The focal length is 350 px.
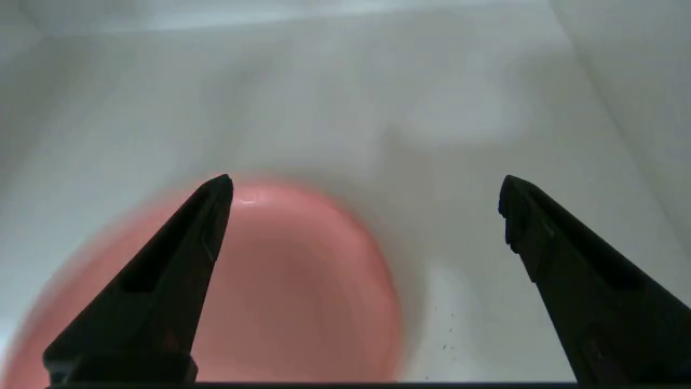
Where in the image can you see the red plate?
(270, 292)

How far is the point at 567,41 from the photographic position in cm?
31.4

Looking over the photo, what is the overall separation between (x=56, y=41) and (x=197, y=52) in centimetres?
21.4

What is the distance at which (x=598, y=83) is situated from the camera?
0.266 metres

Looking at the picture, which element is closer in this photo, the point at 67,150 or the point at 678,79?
the point at 678,79

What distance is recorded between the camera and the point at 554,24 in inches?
13.18

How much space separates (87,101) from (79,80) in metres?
0.047

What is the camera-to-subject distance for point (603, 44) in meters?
0.267

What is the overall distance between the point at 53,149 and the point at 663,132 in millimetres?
448

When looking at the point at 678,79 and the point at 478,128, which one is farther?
the point at 478,128

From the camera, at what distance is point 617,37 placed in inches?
9.93

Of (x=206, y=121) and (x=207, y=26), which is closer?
(x=206, y=121)

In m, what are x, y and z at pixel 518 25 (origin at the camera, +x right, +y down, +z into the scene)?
(0.173, -0.167, 0.343)

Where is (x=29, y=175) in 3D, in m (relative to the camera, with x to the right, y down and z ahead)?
(-0.258, -0.017, 0.291)

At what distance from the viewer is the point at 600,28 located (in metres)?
0.277

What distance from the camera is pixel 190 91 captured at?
33.9cm

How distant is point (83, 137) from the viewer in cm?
31.1

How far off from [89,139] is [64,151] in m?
0.021
